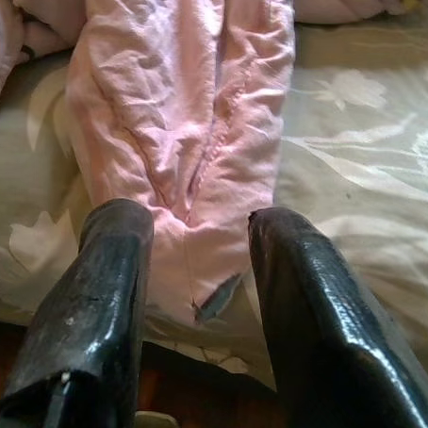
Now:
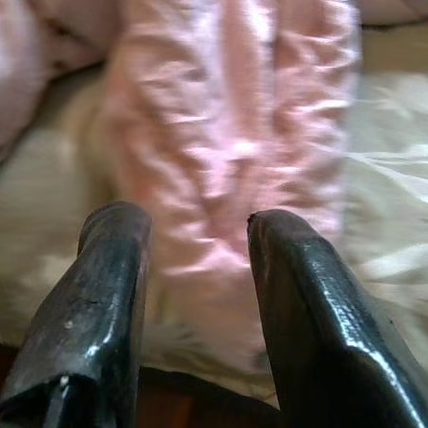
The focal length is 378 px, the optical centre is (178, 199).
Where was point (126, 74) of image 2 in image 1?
[87, 60]
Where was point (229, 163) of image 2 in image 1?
[177, 142]
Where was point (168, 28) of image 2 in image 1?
[124, 20]
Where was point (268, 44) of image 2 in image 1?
[214, 38]
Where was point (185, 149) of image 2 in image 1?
[138, 128]
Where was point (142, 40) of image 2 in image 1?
[102, 29]
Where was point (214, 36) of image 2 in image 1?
[167, 28]
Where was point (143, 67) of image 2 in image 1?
[102, 54]
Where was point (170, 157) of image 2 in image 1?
[124, 135]
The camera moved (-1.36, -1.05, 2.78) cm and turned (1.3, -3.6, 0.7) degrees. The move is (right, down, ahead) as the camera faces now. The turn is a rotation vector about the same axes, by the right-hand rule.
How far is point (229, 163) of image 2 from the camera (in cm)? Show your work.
In image 1: (177, 142)
Lens distortion: small
Without the rotation = (177, 142) rotated by (-1.3, 3.6, -0.7) degrees = (200, 151)
Shift in x = 200 - 229 = -29 px
Pixels from centre = 200 - 178 = 22 px
Depth = (focal length × move right - pixels from centre × move ahead) / shift = (378 × (-1.36) - 22 × 2.78) / (-29) = (-514.08 - 61.16) / (-29) = -575.24 / (-29) = 19.8 cm
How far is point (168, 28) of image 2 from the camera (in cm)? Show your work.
In image 1: (124, 20)
Lens distortion: small
Without the rotation = (124, 20) rotated by (-1.3, 3.6, -0.7) degrees = (146, 32)
Shift in x = 146 - 168 = -22 px
Pixels from centre = 146 - 178 = -32 px
Depth = (focal length × move right - pixels from centre × move ahead) / shift = (378 × (-1.36) - (-32) × 2.78) / (-22) = (-514.08 - (-88.96)) / (-22) = -425.12 / (-22) = 19.3 cm
